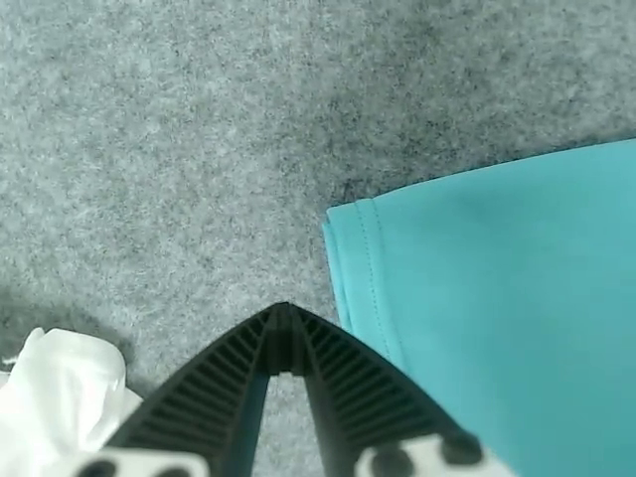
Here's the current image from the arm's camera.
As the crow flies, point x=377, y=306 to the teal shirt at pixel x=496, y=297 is 49mm.
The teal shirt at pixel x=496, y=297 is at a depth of 187mm.
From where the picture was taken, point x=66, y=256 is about 206mm away.
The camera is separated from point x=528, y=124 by 183mm.
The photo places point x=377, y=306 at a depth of 191mm.
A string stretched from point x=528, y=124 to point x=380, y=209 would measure 69mm.
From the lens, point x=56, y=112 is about 200mm away.
